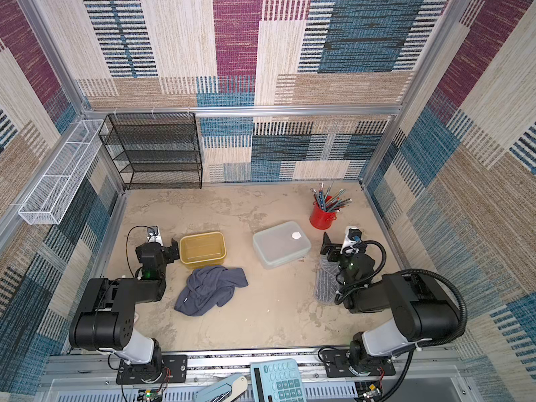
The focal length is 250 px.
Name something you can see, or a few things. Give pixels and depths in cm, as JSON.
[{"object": "teal calculator", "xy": [270, 378], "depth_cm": 71.5}, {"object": "black mesh shelf rack", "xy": [145, 150], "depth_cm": 111.3}, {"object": "dark blue cloth", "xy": [204, 287], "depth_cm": 86.1}]
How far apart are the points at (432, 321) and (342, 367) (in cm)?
39.6
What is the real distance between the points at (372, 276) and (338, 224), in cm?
41.7
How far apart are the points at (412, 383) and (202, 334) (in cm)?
62.3
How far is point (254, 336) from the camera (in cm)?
81.1
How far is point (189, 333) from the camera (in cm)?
81.6
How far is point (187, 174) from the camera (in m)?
1.218
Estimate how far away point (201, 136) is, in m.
1.069
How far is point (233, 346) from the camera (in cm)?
78.5
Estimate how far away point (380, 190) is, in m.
1.156
